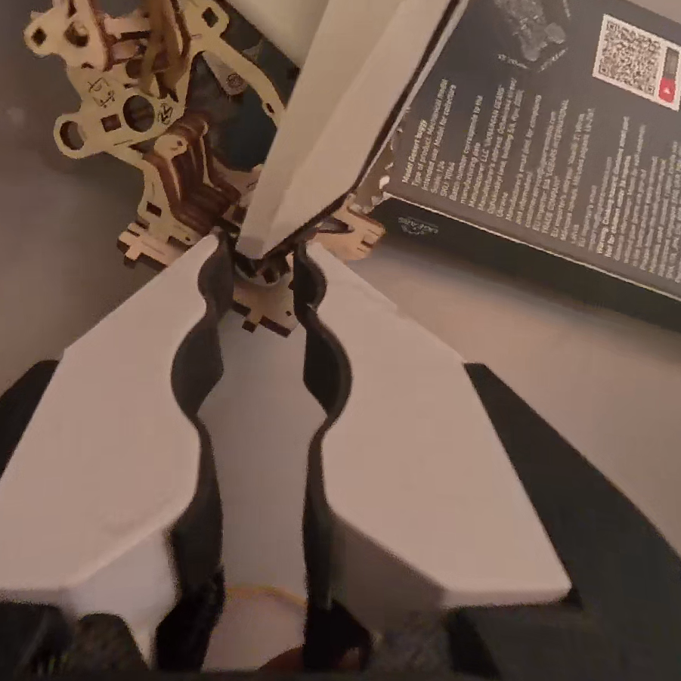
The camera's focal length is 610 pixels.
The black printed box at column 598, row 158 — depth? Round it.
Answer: 19 centimeters
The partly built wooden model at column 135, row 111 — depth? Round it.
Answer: 14 centimeters
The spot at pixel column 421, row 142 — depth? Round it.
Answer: 18 centimeters
